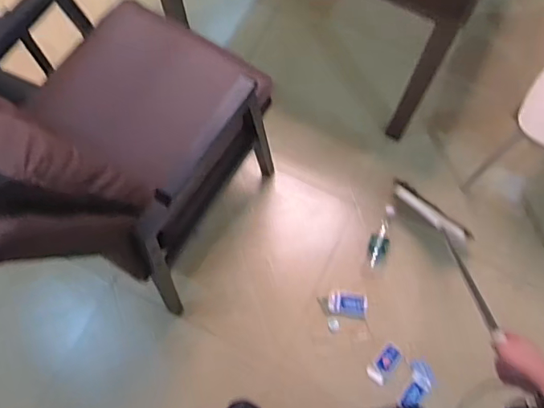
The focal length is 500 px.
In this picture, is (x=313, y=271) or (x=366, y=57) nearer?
(x=313, y=271)

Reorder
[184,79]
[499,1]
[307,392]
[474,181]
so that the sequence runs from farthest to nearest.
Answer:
[499,1], [474,181], [307,392], [184,79]

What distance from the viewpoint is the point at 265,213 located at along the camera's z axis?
5.721 ft

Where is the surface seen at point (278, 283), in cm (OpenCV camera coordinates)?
(2.2, 26.7, 169.8)

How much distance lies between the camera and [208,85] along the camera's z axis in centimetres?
130.2

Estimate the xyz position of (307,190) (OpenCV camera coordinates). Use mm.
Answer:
(124, -46, 1759)

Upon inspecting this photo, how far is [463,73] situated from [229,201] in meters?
0.993

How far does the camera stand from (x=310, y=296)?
5.517 feet

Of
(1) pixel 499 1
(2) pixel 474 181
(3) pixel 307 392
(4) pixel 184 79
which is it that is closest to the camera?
(4) pixel 184 79

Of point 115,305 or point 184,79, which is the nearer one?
point 184,79

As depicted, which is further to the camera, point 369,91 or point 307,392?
point 369,91

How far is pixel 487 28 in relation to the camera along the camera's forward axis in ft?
6.904

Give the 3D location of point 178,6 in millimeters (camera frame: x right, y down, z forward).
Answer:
(-335, -711, 1824)

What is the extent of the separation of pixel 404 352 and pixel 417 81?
0.858 metres

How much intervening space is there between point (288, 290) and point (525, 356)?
1005 mm

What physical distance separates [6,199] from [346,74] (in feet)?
4.734

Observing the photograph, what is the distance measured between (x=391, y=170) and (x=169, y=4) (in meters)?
0.985

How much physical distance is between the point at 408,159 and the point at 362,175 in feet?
0.735

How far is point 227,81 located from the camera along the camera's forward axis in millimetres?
1302

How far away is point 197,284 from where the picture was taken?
1.626 meters

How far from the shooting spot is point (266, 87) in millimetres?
1344

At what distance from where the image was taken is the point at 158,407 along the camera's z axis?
1.535 m

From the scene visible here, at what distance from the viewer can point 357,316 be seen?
1.628 meters
